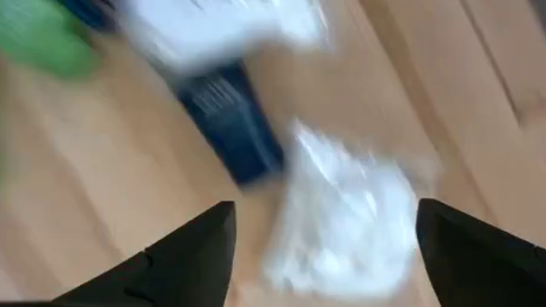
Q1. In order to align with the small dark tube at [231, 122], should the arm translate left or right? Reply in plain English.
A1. From the hand's current position, the small dark tube at [231, 122] is to the left.

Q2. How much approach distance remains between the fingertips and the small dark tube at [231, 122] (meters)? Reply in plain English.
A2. The remaining forward travel before the fingers are even with the small dark tube at [231, 122] is 0.084 meters.

